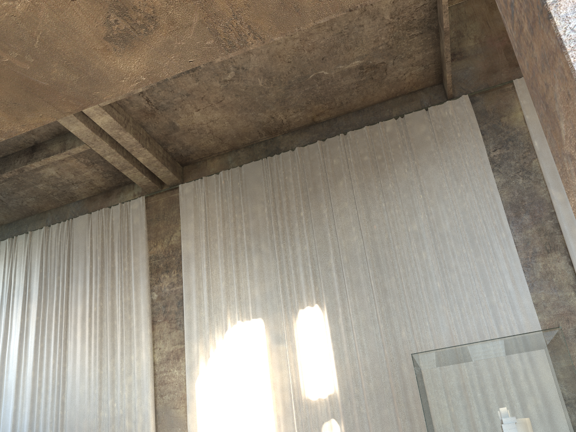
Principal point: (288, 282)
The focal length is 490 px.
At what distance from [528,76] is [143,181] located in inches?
476

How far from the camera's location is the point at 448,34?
9912 mm

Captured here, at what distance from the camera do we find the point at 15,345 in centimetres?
1379

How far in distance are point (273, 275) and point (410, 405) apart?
169 inches

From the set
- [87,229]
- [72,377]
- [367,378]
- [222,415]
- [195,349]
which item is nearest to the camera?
[367,378]

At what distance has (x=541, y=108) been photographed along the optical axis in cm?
255

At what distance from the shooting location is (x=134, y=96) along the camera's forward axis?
1124 cm

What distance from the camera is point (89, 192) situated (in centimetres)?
1459

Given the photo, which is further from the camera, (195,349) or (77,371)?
(77,371)

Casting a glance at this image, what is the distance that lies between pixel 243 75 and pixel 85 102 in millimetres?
7951

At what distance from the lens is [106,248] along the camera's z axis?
1378 cm

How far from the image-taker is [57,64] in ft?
11.3

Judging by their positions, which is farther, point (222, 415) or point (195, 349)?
point (195, 349)

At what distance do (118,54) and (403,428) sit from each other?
8.42m

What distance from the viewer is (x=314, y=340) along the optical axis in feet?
35.9

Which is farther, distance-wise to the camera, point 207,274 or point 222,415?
point 207,274

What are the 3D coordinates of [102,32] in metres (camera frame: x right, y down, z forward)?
(-1.22, -1.64, 3.25)

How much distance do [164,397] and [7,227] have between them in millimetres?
8277

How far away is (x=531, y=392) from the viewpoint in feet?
174

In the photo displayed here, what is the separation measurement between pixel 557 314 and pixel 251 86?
8.16 m

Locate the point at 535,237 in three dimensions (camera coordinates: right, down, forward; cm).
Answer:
(511, -93, 1020)

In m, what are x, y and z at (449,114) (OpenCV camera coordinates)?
(3.76, -3.92, 11.51)

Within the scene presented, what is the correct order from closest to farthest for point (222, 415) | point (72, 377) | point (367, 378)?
point (367, 378) → point (222, 415) → point (72, 377)
